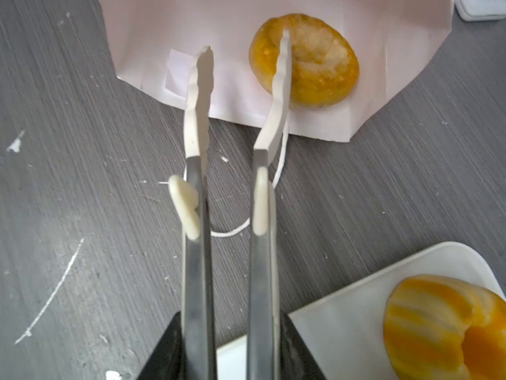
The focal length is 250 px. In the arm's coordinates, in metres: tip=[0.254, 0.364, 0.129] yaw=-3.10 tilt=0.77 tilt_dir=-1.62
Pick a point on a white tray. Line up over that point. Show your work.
White tray: at (340, 323)
Going straight down, the gripper lands at: (228, 324)
Error right in the image: about 0.101 m
Error up in the image: about -0.024 m
Image right, in the arm's axes = (cos(yaw), sin(yaw)) = (cos(-3.10), sin(-3.10)) = (-0.999, -0.042)
Image up, in the arm's axes = (-sin(yaw), cos(yaw)) = (0.042, -0.999)
Move = error right * image right + error up * image up = 0.101 * (-0.999, -0.042) + (-0.024) * (0.042, -0.999) = (-0.102, 0.020) m
Target = tip + move = (0.254, 0.364) + (-0.102, 0.020) = (0.152, 0.384) m
Length of the move = sqrt((-0.102)^2 + 0.020^2) = 0.104 m
Already lined up (within 0.02 m)? 0.104 >= 0.02, so no
